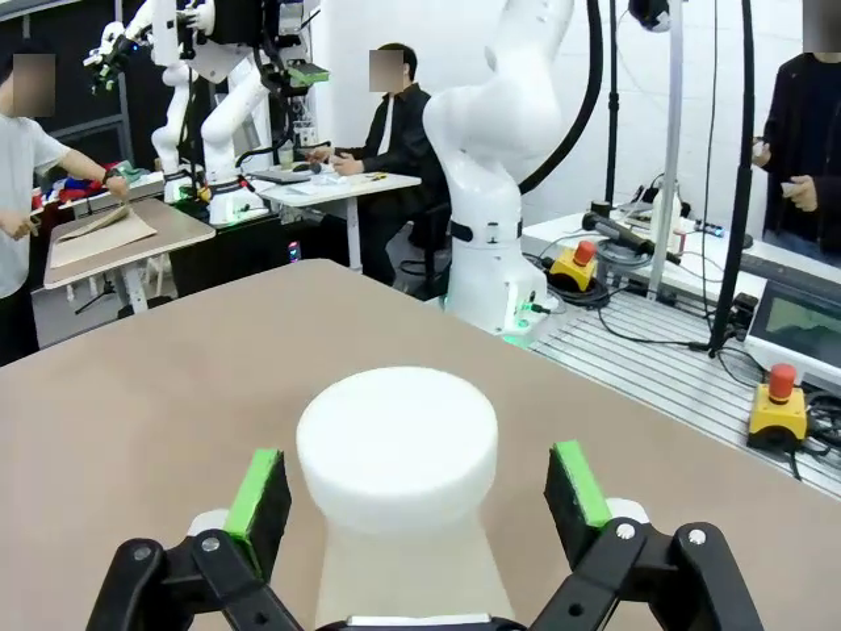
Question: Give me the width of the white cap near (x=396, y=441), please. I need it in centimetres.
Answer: Approx. 4.9 cm.

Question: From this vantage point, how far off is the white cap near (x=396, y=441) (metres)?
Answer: Approx. 0.114 m.

